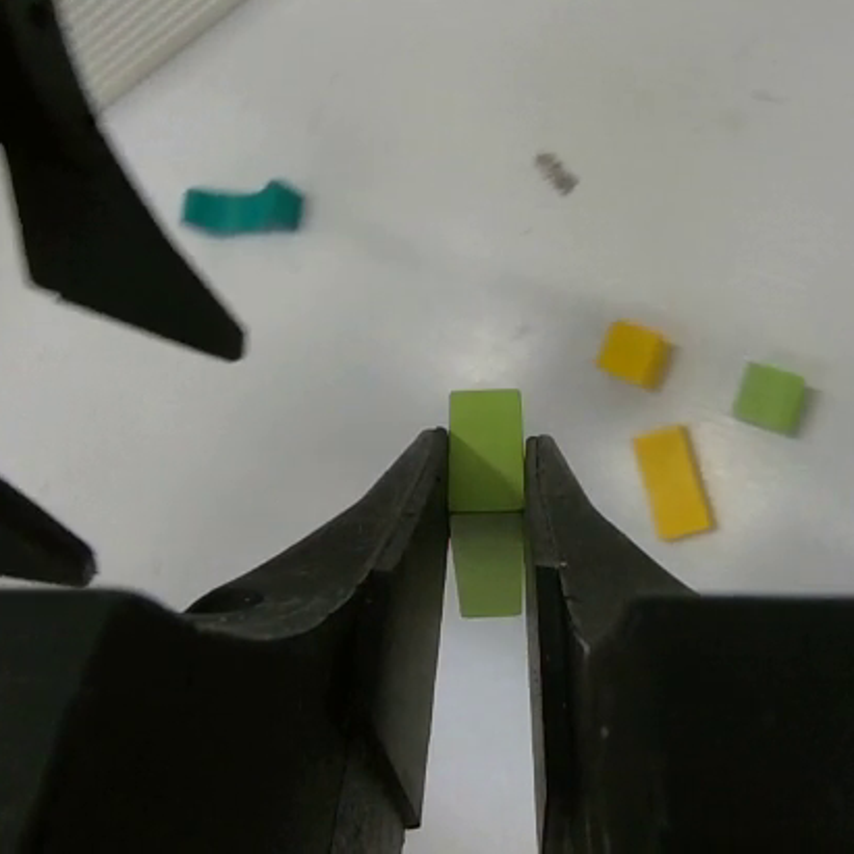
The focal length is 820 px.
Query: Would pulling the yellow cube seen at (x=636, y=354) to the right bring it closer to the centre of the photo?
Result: no
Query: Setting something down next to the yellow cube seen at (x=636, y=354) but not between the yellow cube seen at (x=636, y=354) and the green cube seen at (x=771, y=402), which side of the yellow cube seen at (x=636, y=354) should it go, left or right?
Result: left
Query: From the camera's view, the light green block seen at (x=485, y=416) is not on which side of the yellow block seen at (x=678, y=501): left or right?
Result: right
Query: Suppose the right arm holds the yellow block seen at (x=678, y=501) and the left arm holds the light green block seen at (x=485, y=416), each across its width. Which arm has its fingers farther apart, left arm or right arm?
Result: right arm
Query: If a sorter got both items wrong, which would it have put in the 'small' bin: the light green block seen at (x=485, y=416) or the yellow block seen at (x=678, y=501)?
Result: the yellow block
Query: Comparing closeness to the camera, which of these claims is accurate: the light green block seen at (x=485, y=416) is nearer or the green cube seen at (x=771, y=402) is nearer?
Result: the light green block is nearer
